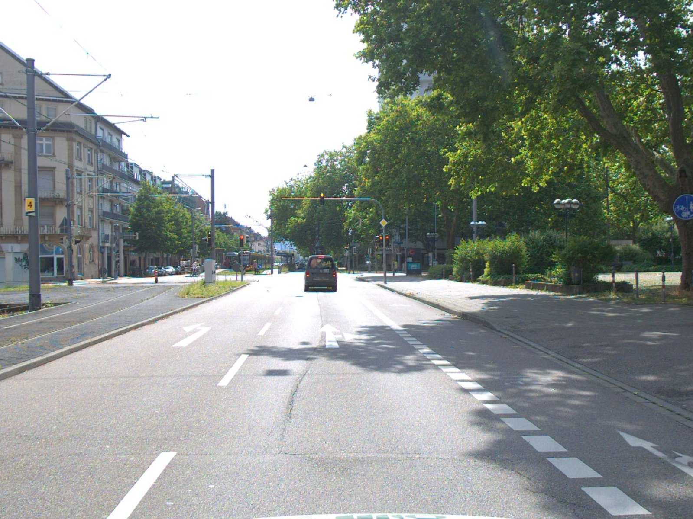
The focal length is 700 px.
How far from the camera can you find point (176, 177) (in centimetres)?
4779

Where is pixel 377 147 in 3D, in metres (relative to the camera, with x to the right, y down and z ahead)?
(2.77, -9.65, 62.92)

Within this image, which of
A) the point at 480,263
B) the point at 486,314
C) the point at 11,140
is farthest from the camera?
the point at 11,140

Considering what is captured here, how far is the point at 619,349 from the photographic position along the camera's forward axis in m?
11.3

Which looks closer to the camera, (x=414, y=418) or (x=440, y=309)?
(x=414, y=418)

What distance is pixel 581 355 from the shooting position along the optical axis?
1119 cm

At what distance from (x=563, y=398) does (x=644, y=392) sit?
110 cm

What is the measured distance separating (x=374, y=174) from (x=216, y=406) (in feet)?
204

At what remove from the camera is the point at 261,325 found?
55.5 feet

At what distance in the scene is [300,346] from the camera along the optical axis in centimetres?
1272

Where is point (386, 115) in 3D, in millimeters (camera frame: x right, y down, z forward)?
(3870, -13453, 68392)

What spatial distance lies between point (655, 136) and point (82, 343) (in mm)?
25619

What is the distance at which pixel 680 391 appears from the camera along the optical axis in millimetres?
7945

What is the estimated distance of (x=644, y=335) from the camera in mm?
12650

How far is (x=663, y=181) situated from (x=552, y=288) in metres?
6.17

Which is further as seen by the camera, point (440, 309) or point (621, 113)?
point (621, 113)

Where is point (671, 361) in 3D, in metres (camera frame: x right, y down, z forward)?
(4.61, 1.38, 9.86)

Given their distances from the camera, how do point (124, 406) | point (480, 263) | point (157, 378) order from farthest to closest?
1. point (480, 263)
2. point (157, 378)
3. point (124, 406)

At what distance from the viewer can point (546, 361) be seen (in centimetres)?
1062

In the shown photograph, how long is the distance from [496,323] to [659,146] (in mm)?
17561

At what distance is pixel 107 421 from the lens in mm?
6590

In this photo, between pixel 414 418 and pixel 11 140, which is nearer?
pixel 414 418

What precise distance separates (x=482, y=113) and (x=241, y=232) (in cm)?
2796
